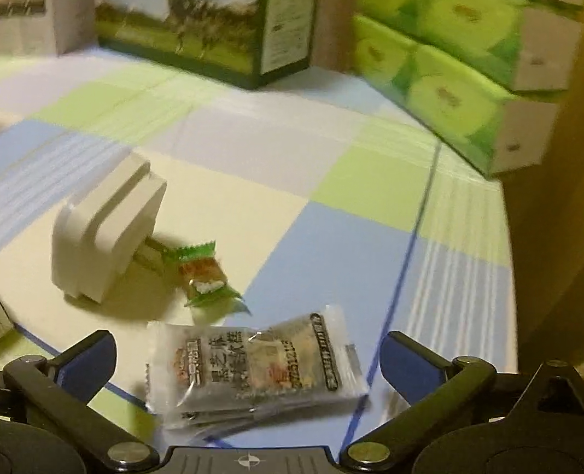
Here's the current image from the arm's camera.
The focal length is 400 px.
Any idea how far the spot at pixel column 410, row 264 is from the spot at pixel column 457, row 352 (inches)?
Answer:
Roughly 2.6 in
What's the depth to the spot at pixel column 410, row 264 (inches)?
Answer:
Roughly 9.6 in
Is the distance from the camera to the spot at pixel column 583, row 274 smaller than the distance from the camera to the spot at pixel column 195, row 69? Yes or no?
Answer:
No
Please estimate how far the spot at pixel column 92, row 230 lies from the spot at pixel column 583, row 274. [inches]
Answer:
Roughly 26.6 in
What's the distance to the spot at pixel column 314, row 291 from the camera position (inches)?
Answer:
Roughly 8.6 in
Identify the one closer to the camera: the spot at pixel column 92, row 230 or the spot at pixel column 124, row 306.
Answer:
The spot at pixel column 92, row 230
